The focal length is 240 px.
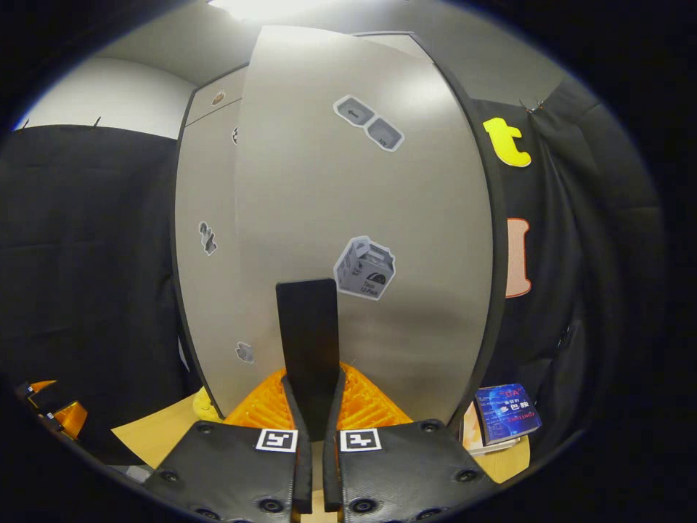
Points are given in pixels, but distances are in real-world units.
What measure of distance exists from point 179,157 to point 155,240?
86.6cm

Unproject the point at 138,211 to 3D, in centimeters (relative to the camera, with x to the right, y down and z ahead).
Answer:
(-106.6, -30.9, 80.7)

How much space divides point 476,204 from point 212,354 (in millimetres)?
549

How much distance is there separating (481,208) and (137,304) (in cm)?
133.6

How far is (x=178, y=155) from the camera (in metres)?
0.368

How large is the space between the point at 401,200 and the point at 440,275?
0.109m

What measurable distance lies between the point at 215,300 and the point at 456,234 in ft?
1.320

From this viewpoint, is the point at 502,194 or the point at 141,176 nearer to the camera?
the point at 502,194

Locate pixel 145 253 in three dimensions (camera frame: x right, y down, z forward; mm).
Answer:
(-1025, -58, 855)

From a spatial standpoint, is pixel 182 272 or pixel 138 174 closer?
pixel 182 272

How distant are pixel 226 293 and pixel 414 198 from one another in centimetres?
34.1

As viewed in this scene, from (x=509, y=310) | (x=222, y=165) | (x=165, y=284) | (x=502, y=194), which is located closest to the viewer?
(x=502, y=194)

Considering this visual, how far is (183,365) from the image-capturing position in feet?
3.120

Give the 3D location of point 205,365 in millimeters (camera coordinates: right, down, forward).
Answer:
(-310, 263, 396)

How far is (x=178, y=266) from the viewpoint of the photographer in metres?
0.384

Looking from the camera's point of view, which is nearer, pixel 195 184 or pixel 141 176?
pixel 195 184

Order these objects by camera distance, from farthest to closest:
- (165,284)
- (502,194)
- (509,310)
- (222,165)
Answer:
(165,284), (509,310), (222,165), (502,194)

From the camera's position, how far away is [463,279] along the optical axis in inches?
9.96

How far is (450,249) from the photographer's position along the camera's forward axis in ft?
0.842

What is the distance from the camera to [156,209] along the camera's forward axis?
924mm

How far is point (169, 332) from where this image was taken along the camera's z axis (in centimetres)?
92.8

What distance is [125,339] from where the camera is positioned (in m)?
0.652

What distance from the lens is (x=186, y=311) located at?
39.1 cm
